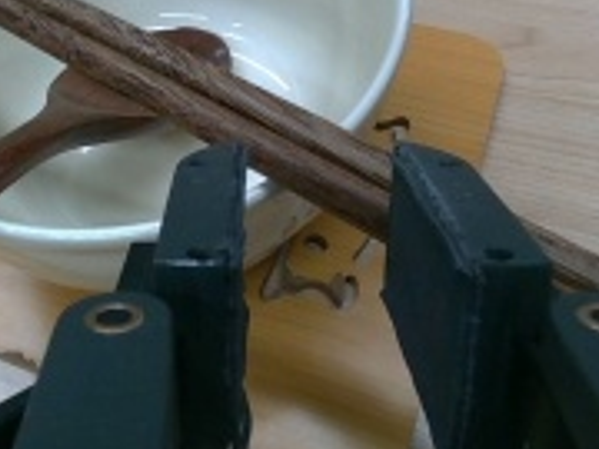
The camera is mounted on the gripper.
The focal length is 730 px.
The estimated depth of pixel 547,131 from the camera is 210 millimeters.
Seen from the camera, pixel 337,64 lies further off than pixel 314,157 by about 68 millimeters.
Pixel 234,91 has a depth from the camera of 123 millimeters.
